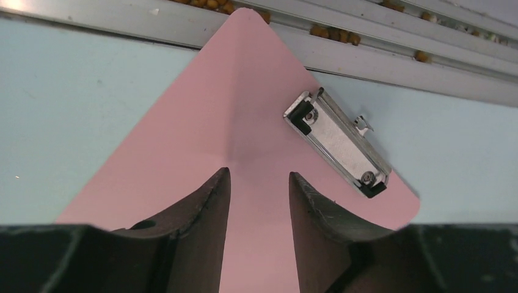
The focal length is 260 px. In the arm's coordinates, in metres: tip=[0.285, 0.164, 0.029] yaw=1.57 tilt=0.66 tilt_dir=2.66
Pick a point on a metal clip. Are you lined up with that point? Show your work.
Metal clip: pixel (313, 115)
Going straight down, the gripper lands at: (248, 167)
Offset right in the picture ≈ 0.041 m
Offset up in the picture ≈ 0.031 m
Picture right, in the arm's axes = (cos(yaw), sin(yaw)) = (cos(1.57), sin(1.57)) = (0.001, 1.000)
Picture up, in the arm's axes = (-sin(yaw), cos(yaw)) = (-1.000, 0.001)
Move = offset right × picture right + offset up × picture up = 0.041 × (0.001, 1.000) + 0.031 × (-1.000, 0.001) = (-0.031, 0.041) m
New position = tip + move = (0.285, 0.164) + (-0.031, 0.041) = (0.254, 0.205) m
Distance to move = √((-0.031)² + 0.041²) = 0.051 m
Lined up (within 0.02 m)? 0.051 ≥ 0.02, so no
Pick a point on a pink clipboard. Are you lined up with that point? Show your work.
Pink clipboard: pixel (212, 126)
Going straight down, the gripper lands at: (248, 167)
Offset right in the picture ≈ -0.020 m
Offset up in the picture ≈ 0.028 m
Picture right, in the arm's axes = (cos(yaw), sin(yaw)) = (cos(1.57), sin(1.57)) = (0.001, 1.000)
Picture up, in the arm's axes = (-sin(yaw), cos(yaw)) = (-1.000, 0.001)
Move = offset right × picture right + offset up × picture up = -0.020 × (0.001, 1.000) + 0.028 × (-1.000, 0.001) = (-0.028, -0.020) m
New position = tip + move = (0.285, 0.164) + (-0.028, -0.020) = (0.257, 0.144) m
Distance to move = √((-0.028)² + (-0.020)²) = 0.034 m
Lined up (within 0.02 m)? 0.034 ≥ 0.02, so no
